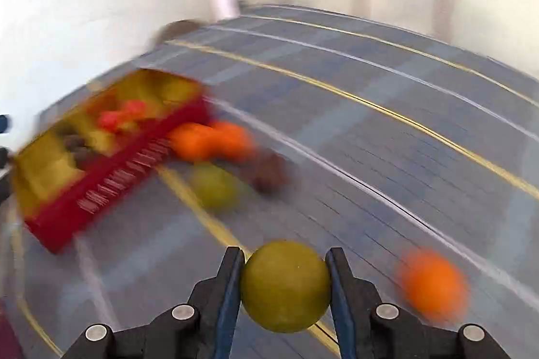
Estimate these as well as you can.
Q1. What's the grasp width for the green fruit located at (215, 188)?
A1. about 4.0 cm

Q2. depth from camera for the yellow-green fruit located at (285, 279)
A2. about 9.6 cm

